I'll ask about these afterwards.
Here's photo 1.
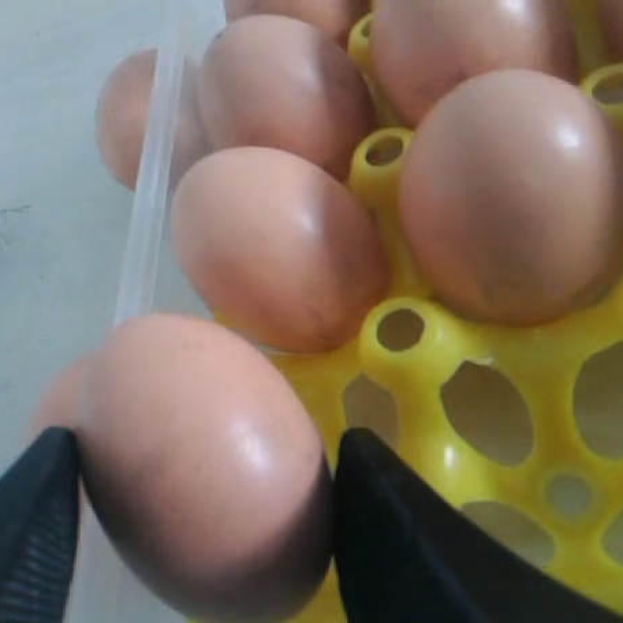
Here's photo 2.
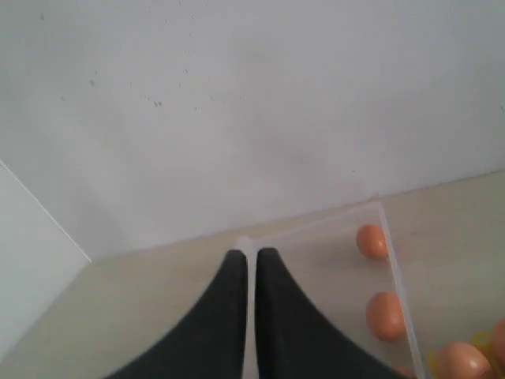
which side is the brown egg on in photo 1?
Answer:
left
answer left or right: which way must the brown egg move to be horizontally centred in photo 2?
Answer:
left
